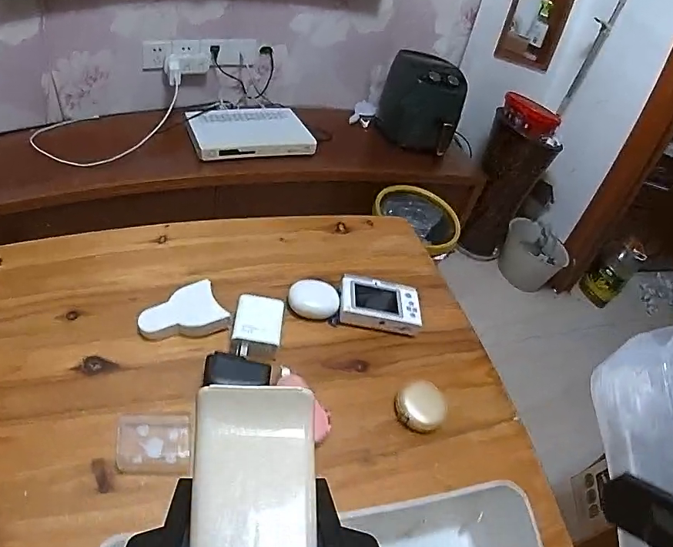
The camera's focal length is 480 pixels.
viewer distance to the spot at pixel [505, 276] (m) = 1.74
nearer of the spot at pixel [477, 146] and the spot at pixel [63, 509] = spot at pixel [63, 509]
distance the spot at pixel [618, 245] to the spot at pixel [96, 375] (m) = 1.93
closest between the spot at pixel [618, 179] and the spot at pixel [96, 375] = spot at pixel [96, 375]
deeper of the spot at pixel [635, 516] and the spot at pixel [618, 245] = spot at pixel [618, 245]
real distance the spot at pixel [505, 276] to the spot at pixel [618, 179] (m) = 0.59
